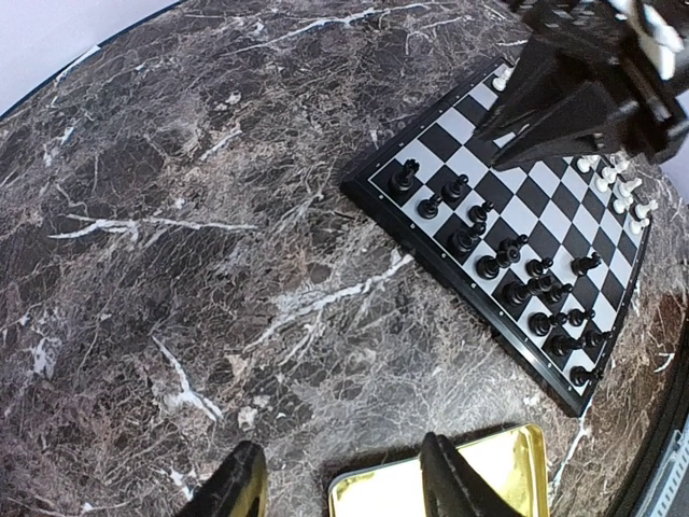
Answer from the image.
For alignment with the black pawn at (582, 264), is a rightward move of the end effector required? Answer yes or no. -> yes
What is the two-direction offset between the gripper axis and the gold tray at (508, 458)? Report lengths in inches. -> right: 5.3 in; down: 6.0 in
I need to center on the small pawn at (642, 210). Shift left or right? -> right
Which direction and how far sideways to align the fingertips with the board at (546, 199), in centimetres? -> right: 19.2 cm
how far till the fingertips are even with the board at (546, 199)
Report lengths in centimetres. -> 23.8 cm
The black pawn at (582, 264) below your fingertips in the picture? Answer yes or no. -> no
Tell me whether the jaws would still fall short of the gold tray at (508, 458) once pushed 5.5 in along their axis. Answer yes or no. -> no
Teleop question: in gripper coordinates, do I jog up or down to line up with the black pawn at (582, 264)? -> down
